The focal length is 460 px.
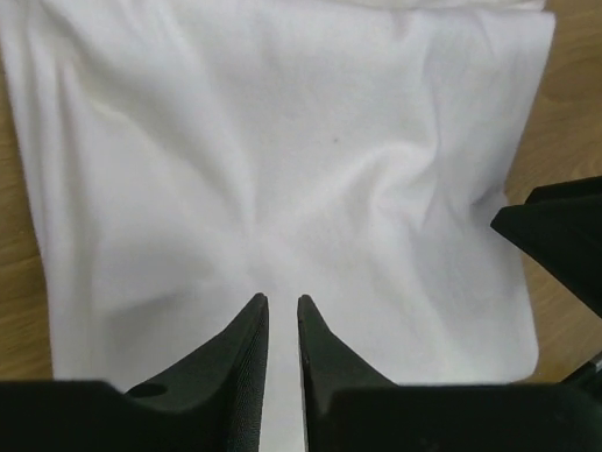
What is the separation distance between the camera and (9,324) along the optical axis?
0.518 feet

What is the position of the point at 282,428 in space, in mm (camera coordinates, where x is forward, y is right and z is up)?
(204, -9, -93)

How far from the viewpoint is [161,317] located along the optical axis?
0.558 feet

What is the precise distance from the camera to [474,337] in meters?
0.267

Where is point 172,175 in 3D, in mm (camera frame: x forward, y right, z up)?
(169, -47, 19)

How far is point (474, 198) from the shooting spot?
262 mm

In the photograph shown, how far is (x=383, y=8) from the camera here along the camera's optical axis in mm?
175

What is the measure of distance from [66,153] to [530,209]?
0.658 feet

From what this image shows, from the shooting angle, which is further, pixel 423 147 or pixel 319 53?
pixel 423 147

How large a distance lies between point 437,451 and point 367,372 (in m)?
0.056

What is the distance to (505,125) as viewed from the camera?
0.828 feet

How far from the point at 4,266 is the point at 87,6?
0.090 meters

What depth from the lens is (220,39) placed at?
15.5 cm

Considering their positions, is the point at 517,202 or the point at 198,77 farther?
the point at 517,202

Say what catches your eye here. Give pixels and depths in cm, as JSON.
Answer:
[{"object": "shirt", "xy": [273, 139], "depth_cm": 17.8}]

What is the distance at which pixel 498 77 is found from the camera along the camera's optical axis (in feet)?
0.754

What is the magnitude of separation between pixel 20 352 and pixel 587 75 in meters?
0.385

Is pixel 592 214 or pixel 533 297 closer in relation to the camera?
pixel 592 214
